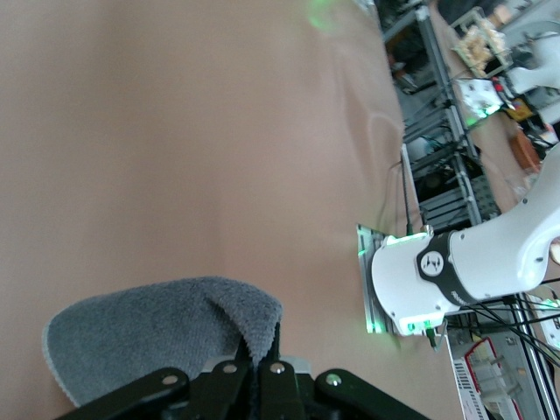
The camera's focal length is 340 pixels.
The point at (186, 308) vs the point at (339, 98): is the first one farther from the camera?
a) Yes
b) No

b) No

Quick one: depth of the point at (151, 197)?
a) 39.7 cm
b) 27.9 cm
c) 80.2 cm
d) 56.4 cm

a) 39.7 cm

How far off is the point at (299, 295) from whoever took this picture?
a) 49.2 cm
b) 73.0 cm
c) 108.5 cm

a) 49.2 cm

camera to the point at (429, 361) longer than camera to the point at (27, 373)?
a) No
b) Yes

b) Yes

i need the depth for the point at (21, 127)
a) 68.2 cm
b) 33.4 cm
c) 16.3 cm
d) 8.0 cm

b) 33.4 cm

